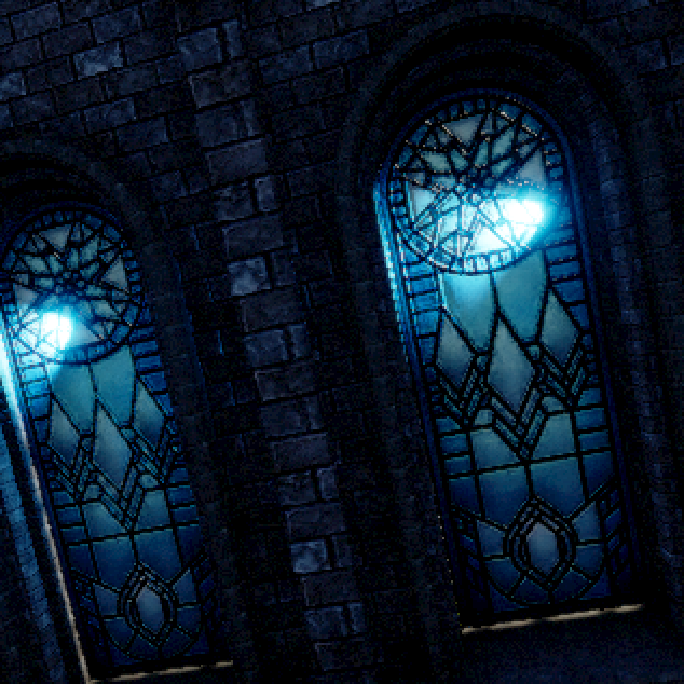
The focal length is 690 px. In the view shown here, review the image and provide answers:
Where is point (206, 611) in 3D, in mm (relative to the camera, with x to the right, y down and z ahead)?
(-1069, 2119, 5134)

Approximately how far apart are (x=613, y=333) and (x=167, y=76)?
3407 millimetres

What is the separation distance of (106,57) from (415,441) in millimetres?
3256

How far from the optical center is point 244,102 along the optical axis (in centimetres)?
456

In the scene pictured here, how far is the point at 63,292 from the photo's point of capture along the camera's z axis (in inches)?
201

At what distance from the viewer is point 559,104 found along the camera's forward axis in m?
4.83

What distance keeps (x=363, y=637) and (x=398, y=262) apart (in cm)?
262

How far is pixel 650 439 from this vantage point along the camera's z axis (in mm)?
4542

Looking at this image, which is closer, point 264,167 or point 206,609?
point 264,167

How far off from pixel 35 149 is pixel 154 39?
1.06 m

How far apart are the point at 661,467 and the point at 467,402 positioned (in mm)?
1267

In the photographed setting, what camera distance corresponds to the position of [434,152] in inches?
196

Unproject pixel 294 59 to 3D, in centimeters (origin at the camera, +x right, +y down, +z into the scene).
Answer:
(-33, -177, 460)

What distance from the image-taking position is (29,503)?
507 centimetres

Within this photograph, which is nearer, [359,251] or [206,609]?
[359,251]

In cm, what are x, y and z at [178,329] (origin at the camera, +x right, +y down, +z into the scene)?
(-108, -7, 444)

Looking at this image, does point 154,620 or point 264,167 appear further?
point 154,620

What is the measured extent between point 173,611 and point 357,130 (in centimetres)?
374

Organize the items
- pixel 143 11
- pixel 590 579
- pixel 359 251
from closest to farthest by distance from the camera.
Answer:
pixel 359 251, pixel 143 11, pixel 590 579

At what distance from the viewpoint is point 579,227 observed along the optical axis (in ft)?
16.2

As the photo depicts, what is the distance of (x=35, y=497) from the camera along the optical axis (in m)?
5.09

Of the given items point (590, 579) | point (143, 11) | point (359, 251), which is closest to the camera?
point (359, 251)

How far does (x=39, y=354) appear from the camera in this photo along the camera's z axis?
513cm
